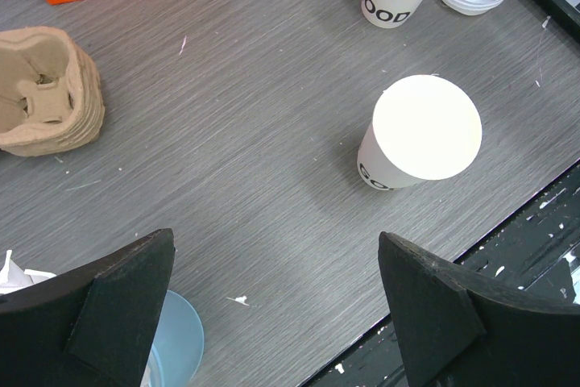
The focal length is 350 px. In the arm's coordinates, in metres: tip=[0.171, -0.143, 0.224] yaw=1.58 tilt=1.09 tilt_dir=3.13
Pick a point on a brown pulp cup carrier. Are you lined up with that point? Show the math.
Brown pulp cup carrier: at (21, 104)
Going straight down, the gripper lands at: (270, 258)
Offset right in the image ≈ -0.246 m
Offset up in the image ≈ 0.146 m
Image right, in the arm's axes = (cos(yaw), sin(yaw)) = (cos(1.58), sin(1.58)) = (-0.009, 1.000)
Image up, in the arm's axes = (-sin(yaw), cos(yaw)) = (-1.000, -0.009)
Move = offset right * image right + offset up * image up = -0.246 * (-0.009, 1.000) + 0.146 * (-1.000, -0.009) = (-0.144, -0.247) m
New position = tip + move = (0.171, -0.143) + (-0.144, -0.247) = (0.027, -0.390) m
Length of the move = sqrt((-0.144)^2 + (-0.247)^2) = 0.286 m
Lined up (within 0.02 m)? 0.286 >= 0.02, so no
